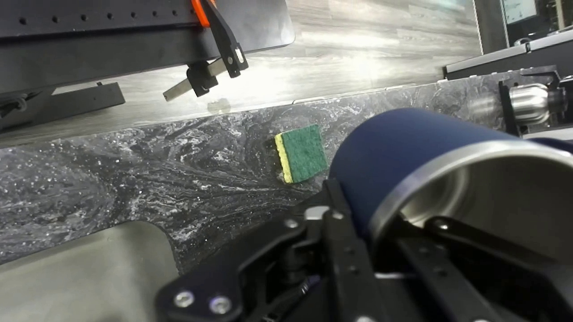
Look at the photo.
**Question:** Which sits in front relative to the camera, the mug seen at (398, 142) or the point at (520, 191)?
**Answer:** mug seen at (398, 142)

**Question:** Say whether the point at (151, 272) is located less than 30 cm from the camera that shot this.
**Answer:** No.

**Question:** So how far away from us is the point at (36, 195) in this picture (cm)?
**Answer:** 27

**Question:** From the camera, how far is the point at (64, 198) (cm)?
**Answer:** 28

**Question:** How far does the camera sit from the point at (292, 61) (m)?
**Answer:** 1.90

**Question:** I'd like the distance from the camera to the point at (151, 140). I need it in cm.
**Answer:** 34

